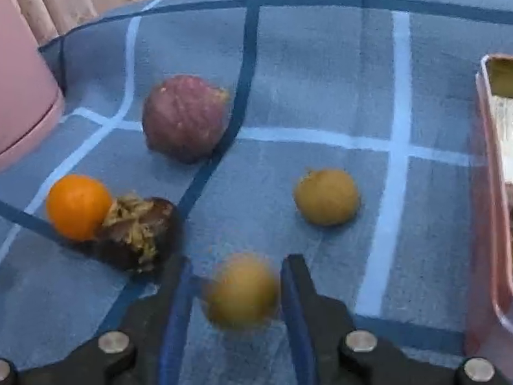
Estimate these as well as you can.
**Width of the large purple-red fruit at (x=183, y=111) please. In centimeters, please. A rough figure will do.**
I'd put it at 5 cm.

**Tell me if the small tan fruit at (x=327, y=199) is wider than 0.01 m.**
yes

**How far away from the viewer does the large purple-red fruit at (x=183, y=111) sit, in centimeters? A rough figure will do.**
21 cm or so.

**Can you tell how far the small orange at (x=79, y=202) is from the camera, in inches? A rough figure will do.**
Approximately 8 in.

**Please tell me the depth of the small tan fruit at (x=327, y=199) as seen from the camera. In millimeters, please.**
Estimated at 167 mm.

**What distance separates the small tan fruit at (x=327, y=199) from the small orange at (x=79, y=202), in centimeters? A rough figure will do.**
Just about 12 cm.

